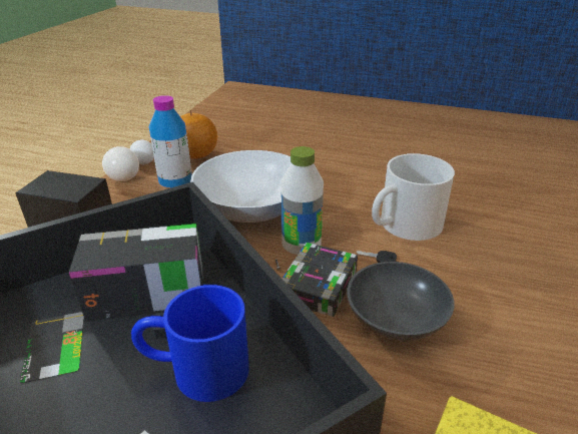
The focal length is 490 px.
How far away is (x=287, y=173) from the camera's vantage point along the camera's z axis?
61.3cm

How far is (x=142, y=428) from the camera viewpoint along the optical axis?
1.463 ft

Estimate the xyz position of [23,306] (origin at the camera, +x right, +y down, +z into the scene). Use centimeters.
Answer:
(-30.6, 10.3, 57.9)

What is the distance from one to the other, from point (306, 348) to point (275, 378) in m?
0.045

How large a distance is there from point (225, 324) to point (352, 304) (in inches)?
5.37

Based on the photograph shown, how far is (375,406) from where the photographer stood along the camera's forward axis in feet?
1.275

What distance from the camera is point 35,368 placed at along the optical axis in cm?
50.3

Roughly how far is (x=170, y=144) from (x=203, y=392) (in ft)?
1.394

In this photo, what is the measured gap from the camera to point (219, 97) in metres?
1.154

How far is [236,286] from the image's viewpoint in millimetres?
603

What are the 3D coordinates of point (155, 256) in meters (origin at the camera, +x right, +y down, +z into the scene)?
(-0.144, 0.042, 0.537)

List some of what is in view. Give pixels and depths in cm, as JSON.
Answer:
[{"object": "box", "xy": [134, 270], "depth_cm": 52.9}, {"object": "mug", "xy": [202, 359], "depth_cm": 43.4}, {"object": "card", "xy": [53, 347], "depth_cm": 52.6}]

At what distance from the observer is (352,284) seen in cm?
56.0

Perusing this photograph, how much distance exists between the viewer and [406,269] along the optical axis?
1.924ft
